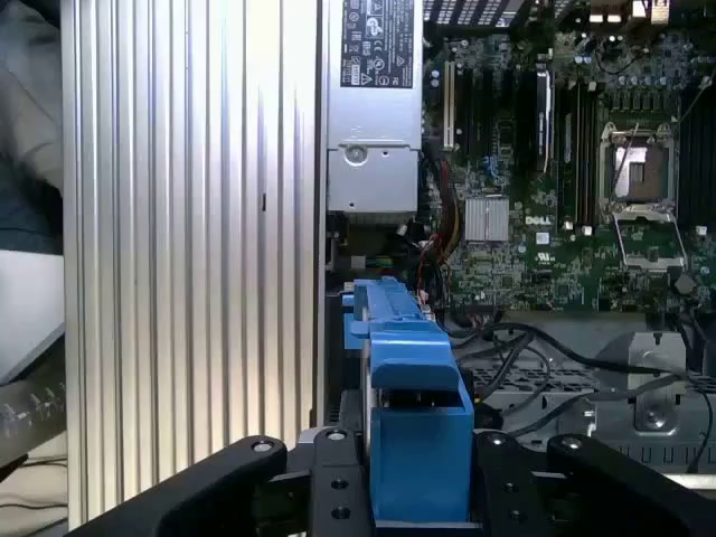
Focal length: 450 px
Prompt: How much further away from here is point (198, 236) than point (393, 435) in mm?
Response: 379

Prompt: how far away is point (198, 236) from point (433, 440)
(Unit: mm)
Response: 429

Prompt: Using depth, how far is point (105, 162) from point (393, 435) in mm?
Response: 489

Prompt: Is point (433, 440) less than 60 mm from the camera? (Y/N)
Response: N

Prompt: If I'm looking through this camera, how far away is point (150, 464) in mm?
Response: 478

Prompt: Which one is farther, camera-wise: point (105, 162) or point (542, 102)?
Response: point (105, 162)

Prompt: what depth is point (321, 477) at
(Unit: mm)
Response: 93

